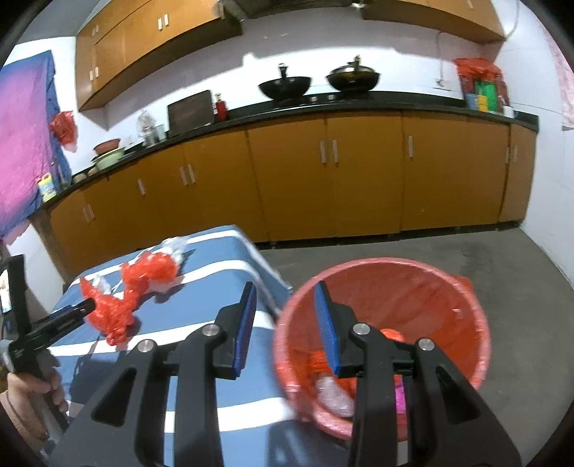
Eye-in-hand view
- depth at the spot at pixel (x=145, y=164): 1117 millimeters
- distance between the spot at pixel (x=267, y=82) and the red bin at (x=466, y=305): 1239 millimeters
- camera range to the spot at pixel (x=343, y=83): 973 millimeters
- the spot at pixel (x=359, y=338) z distance from camera: 73 millimeters
- the red bin at (x=466, y=305) camera range: 221 millimeters
